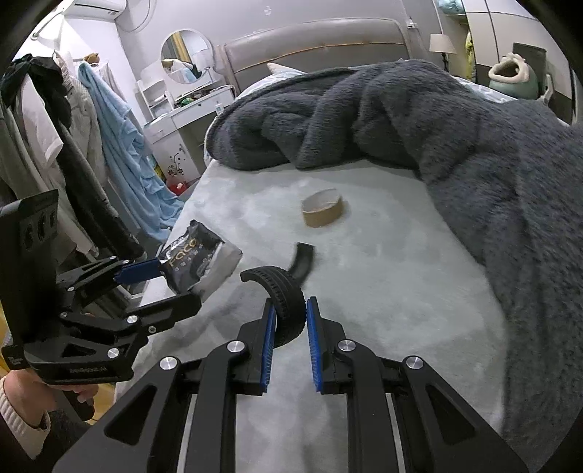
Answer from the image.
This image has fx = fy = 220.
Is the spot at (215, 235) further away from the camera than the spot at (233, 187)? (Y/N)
N.
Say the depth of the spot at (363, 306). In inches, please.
The spot at (363, 306) lies at roughly 6.7 inches from the camera.
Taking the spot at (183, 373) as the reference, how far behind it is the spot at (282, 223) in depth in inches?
The distance from the camera to the spot at (282, 223) minus the distance to the spot at (183, 373) comes out to 8.7 inches.
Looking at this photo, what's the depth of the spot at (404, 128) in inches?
The depth at the spot at (404, 128) is 8.3 inches.
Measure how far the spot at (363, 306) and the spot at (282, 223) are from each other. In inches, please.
From the spot at (363, 306) to the spot at (282, 223) it is 6.0 inches.
